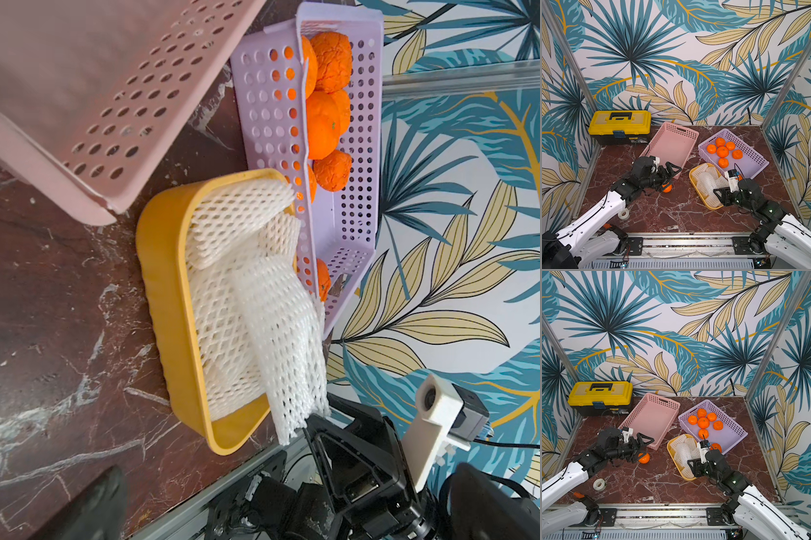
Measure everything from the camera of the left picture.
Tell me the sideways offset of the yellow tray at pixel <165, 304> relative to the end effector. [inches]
3.8 in to the left.

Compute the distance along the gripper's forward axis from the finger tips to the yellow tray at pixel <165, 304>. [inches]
Roughly 6.4 in.

